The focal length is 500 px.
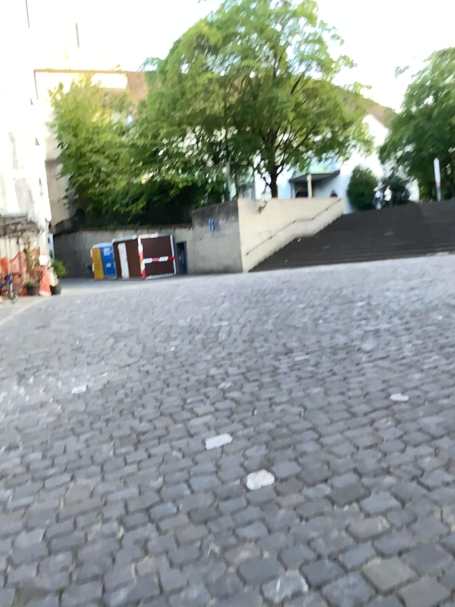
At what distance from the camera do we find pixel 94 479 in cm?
281

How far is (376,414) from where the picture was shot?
10.4ft

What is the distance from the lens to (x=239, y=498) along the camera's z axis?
2408 millimetres

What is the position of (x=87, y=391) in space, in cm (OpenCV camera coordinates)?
(-130, 89, 473)

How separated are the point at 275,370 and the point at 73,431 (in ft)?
5.96

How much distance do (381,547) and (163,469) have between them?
1298 mm

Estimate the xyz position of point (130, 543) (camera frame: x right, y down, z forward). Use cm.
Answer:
(-41, 106, 217)

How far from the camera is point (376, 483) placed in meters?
2.36

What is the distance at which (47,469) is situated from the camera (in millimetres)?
3014

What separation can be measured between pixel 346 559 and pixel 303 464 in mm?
775

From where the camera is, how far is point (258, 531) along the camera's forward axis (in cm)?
213

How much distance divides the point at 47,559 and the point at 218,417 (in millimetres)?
1566

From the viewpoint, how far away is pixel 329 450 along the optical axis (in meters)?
2.77

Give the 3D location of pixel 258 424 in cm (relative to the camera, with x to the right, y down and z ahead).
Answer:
(21, 83, 328)

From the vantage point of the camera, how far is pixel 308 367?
450 centimetres

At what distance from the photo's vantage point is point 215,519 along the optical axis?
7.42 ft

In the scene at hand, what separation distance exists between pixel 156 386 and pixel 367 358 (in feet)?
6.28
